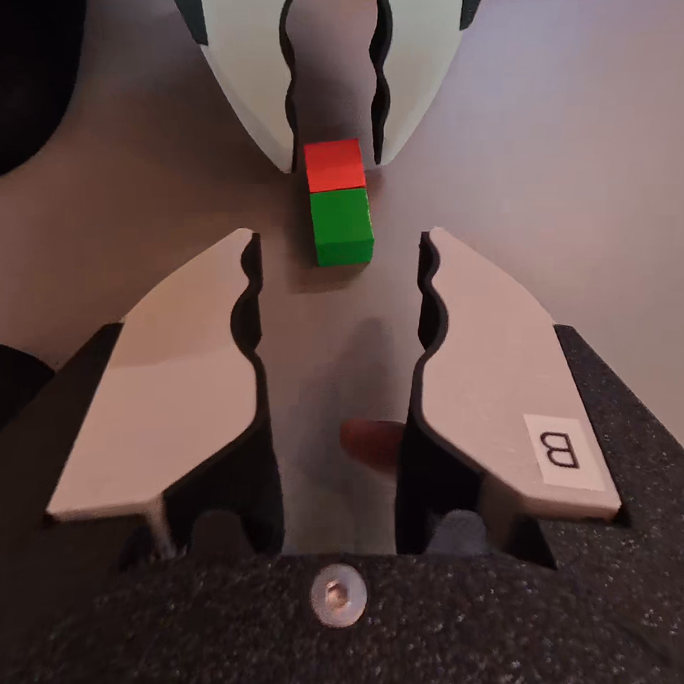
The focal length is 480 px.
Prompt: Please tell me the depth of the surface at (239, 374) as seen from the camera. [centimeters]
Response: 8.3 centimeters

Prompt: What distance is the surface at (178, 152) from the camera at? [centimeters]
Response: 18.6 centimeters

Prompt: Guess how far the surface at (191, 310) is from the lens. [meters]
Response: 0.095 meters

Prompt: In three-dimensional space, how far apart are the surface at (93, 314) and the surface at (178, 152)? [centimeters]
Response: 7.2 centimeters

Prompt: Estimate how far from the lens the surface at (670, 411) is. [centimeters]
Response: 16.5 centimeters

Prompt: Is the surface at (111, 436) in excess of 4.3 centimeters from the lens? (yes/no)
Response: yes

